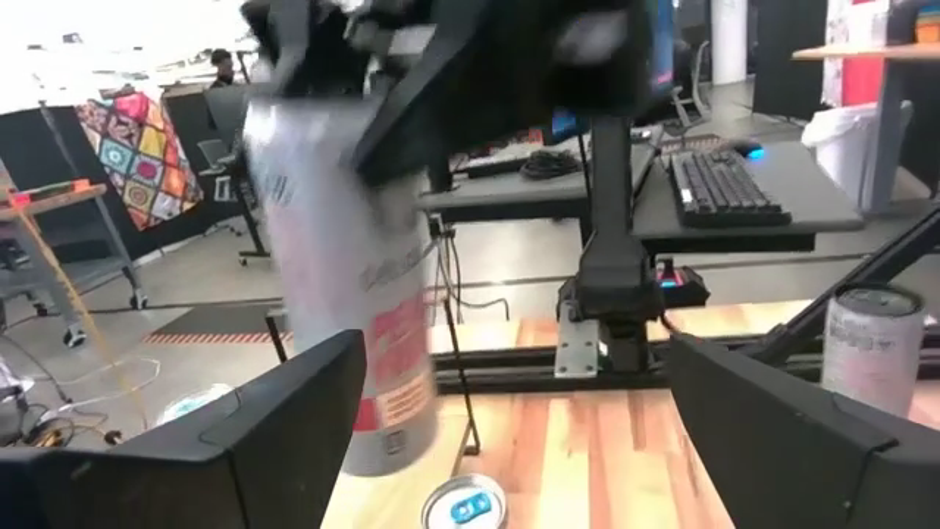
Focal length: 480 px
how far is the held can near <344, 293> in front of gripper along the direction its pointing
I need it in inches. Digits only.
2.2

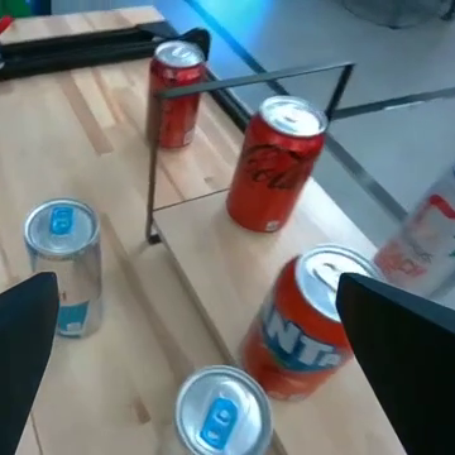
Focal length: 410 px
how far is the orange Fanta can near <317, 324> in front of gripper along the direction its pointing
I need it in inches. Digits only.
3.8

